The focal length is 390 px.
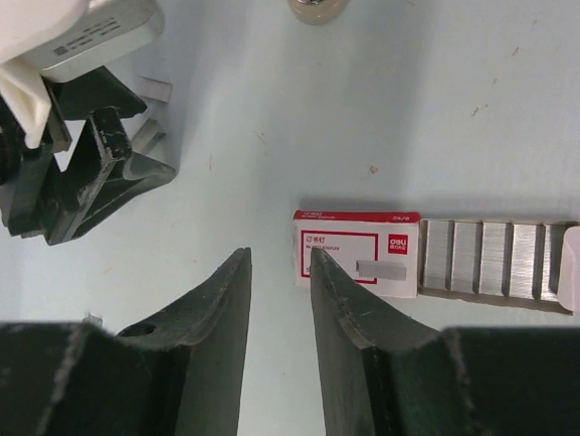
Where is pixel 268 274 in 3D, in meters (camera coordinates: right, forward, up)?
(-0.013, 0.238, -0.034)

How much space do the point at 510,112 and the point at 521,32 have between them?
0.119ft

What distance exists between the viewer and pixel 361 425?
0.211 ft

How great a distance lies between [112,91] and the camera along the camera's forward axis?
21.4 cm

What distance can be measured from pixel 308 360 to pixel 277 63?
6.88 inches

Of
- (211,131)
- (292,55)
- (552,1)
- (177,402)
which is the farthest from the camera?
(211,131)

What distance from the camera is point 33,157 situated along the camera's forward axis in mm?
144

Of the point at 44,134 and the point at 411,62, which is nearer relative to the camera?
the point at 44,134

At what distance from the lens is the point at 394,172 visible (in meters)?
0.206

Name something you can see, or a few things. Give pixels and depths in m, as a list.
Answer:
- red-and-white staple box [359, 262]: 0.206 m

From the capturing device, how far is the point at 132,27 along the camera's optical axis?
0.109m

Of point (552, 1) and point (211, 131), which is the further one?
point (211, 131)

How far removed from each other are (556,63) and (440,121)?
5.3 centimetres

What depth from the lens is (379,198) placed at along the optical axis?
0.209 metres

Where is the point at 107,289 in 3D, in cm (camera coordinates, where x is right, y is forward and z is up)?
(-13.8, 29.3, -5.4)

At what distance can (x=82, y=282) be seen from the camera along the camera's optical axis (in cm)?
30.4

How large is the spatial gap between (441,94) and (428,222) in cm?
6.4

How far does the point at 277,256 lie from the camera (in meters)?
0.235
